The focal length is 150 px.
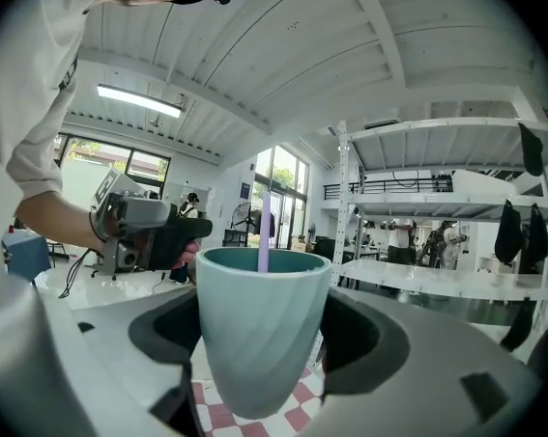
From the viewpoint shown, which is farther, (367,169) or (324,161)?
(324,161)

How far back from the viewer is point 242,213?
139.25 inches

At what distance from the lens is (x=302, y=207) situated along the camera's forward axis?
5.93m

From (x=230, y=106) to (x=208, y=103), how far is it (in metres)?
0.30

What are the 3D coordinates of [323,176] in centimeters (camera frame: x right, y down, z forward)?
(230.7, -197.0, 649.7)

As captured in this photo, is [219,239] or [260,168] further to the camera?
[260,168]

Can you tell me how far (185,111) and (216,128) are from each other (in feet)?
2.14

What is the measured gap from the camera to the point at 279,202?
5216 millimetres

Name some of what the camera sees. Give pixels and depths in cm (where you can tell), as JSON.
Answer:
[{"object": "teal ribbed cup", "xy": [261, 321], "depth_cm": 5.2}, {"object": "pale purple straw", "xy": [263, 232]}]

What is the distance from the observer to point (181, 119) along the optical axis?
192.3cm

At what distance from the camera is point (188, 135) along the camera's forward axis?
96.22 inches

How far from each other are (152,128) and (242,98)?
6.851ft

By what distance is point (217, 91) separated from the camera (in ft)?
4.72

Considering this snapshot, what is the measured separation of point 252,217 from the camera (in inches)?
161.40

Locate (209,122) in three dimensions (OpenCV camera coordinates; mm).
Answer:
(-1082, -1660, 2067)

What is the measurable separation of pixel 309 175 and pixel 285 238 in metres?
2.81

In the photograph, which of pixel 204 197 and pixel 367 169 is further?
pixel 204 197

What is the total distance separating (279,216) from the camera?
5257mm
